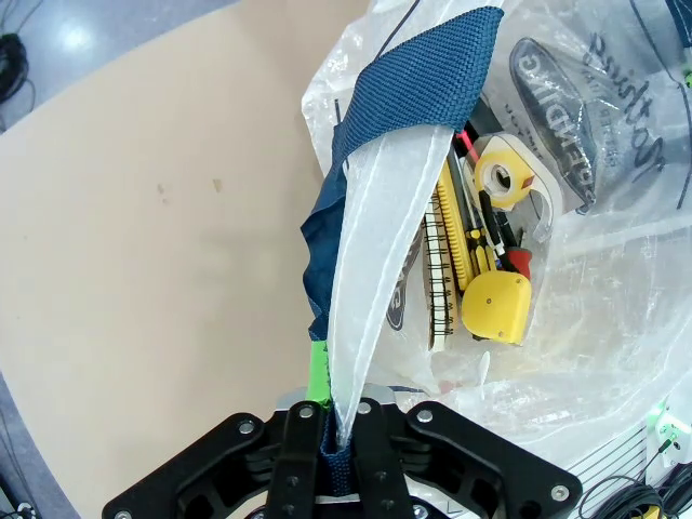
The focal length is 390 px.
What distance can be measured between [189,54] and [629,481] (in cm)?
102.9

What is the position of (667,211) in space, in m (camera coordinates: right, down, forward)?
(0.206, -0.034, 0.187)

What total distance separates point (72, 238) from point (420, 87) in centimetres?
39.8

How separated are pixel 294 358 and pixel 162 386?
0.470ft

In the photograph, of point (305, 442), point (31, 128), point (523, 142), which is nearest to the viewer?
point (305, 442)

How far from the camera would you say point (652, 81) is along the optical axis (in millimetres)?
185

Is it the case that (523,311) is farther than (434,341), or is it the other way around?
(523,311)

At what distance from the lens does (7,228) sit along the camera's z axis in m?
0.338

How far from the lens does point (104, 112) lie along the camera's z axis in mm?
343

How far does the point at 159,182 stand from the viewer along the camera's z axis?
0.351m

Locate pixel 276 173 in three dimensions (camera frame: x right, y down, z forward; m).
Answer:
(-0.065, -0.085, 0.358)

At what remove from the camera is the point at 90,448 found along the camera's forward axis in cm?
35.5

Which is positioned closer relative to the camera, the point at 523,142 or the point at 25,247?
the point at 523,142

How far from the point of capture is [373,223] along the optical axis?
11.0 cm

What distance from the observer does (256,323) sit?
362 millimetres

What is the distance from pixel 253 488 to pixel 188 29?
42.6 centimetres

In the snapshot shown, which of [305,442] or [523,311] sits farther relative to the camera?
[523,311]

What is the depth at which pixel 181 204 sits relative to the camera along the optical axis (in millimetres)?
353

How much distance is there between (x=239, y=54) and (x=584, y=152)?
0.329 metres

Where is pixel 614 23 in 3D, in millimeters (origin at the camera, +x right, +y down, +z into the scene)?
(177, -159, 177)

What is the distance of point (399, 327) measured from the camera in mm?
243

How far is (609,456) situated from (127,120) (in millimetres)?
916

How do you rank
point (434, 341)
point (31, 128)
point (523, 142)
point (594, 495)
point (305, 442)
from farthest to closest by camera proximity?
point (594, 495) > point (31, 128) > point (523, 142) > point (434, 341) > point (305, 442)
